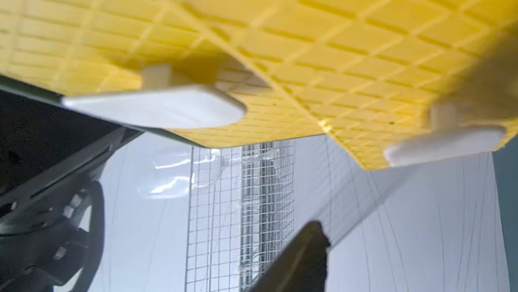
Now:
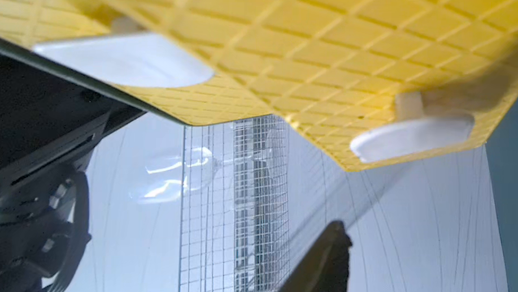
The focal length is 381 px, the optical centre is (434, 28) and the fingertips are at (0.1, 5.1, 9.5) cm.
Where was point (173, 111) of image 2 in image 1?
[193, 137]
